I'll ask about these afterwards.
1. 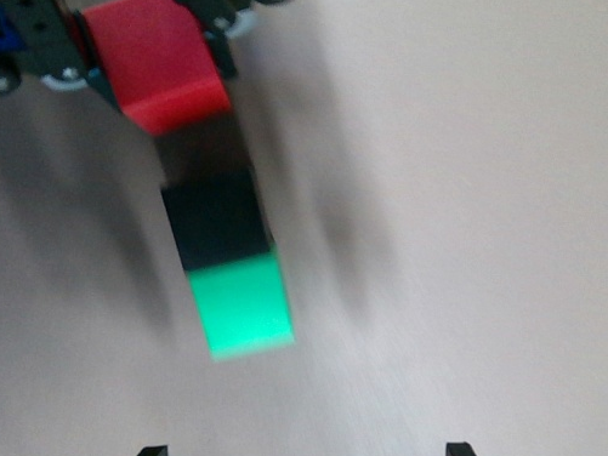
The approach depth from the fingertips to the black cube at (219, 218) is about 2.9 centimetres.
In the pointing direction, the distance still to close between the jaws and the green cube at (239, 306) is 3.2 centimetres.
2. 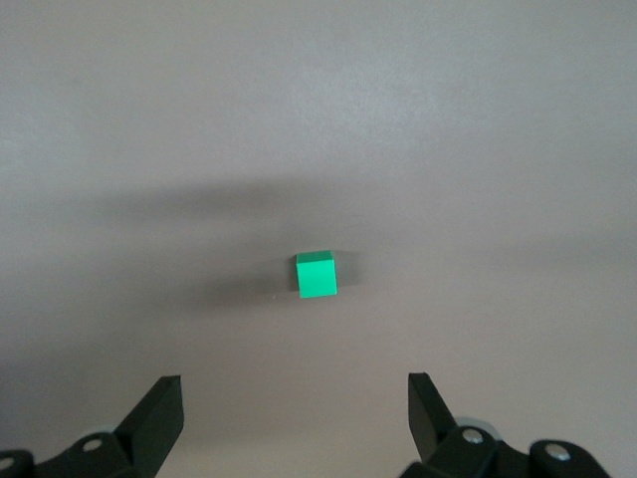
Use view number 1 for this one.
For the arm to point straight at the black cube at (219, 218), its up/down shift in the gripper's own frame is 8.1 centimetres up.
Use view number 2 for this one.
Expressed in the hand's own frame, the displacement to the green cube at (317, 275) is 0.9 centimetres right, 0.3 centimetres up and 20.4 centimetres forward.
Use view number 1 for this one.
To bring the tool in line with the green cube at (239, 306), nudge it left.
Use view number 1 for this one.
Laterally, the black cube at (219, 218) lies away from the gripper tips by 3.6 centimetres left.
